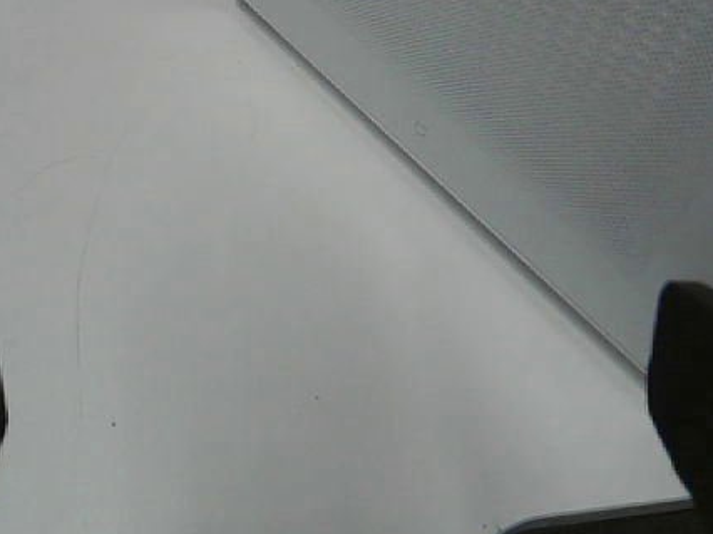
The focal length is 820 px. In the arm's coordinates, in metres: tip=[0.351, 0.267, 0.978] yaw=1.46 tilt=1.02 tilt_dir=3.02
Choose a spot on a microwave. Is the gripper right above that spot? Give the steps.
Microwave: pixel (548, 49)
Spot straight below the gripper: below the picture
Offset right in the picture ≈ 0.096 m
Offset up in the picture ≈ 0.195 m
Picture right, in the arm's axes = (cos(yaw), sin(yaw)) = (cos(1.46), sin(1.46)) = (0.111, 0.994)
Picture up, in the arm's axes = (-sin(yaw), cos(yaw)) = (-0.994, 0.111)
Move = offset right · picture right + offset up · picture up = 0.096 · (0.111, 0.994) + 0.195 · (-0.994, 0.111) = (-0.183, 0.117) m
Goal = tip + move = (0.351, 0.267) + (-0.183, 0.117) = (0.168, 0.384) m
Length of the move = √((-0.183)² + 0.117²) = 0.217 m
Lined up (within 0.02 m)? 0.217 ≥ 0.02, so no
